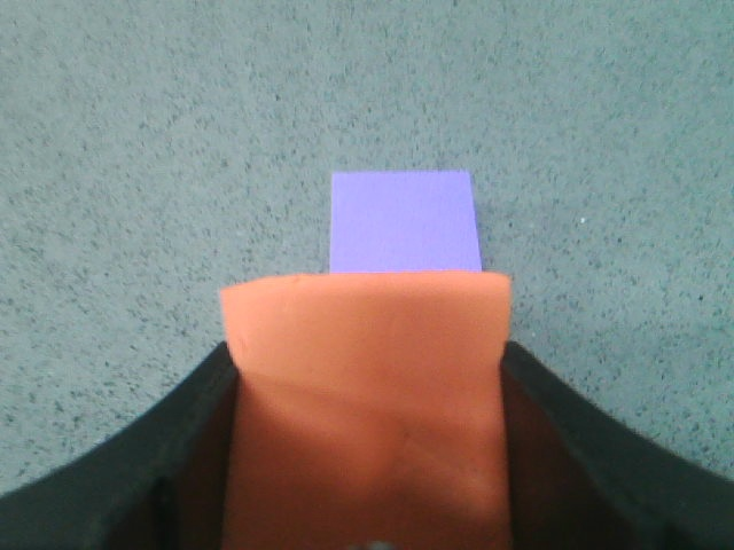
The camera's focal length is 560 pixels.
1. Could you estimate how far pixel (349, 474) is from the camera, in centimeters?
10.3 centimeters.
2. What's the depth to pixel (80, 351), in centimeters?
27.2 centimeters.
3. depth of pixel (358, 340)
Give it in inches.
4.2 inches.
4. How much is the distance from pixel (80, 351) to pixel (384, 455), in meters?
0.220 meters.
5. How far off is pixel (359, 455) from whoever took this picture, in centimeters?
10.4 centimeters.
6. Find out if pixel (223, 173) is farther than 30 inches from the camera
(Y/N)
N.
